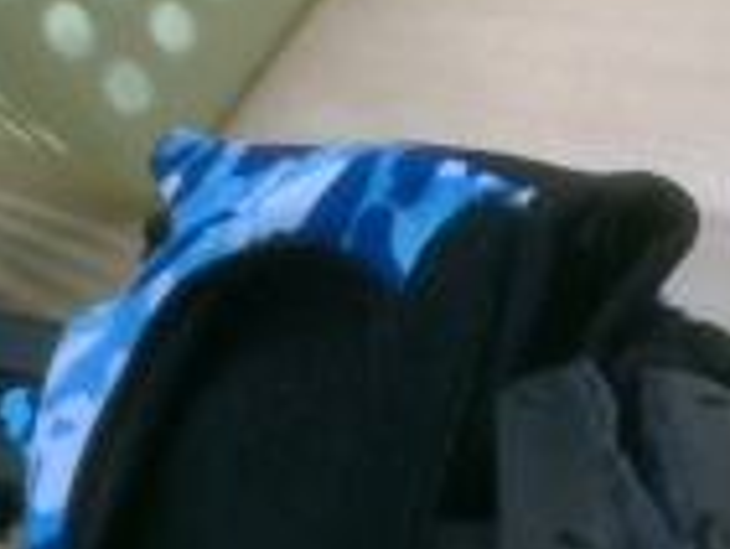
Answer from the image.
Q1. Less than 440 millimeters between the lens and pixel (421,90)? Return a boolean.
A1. true

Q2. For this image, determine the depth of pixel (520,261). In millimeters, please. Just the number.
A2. 104

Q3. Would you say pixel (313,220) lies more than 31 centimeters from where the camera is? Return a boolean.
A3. false

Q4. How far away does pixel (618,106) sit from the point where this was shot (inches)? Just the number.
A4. 7.2

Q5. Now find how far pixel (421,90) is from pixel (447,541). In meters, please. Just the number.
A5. 0.134

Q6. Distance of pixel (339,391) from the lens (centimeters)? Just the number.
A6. 11.5

